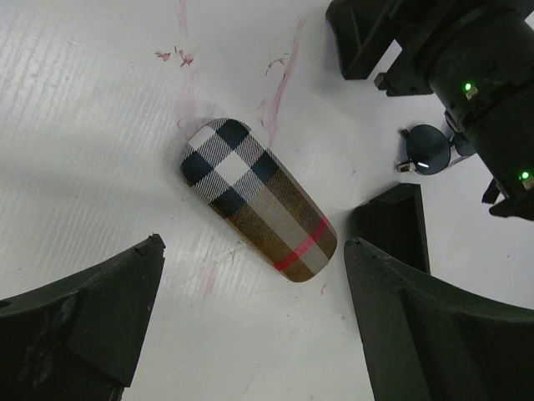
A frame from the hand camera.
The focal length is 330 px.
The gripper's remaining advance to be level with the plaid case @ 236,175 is 7.7 cm.
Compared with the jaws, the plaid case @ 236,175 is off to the left.
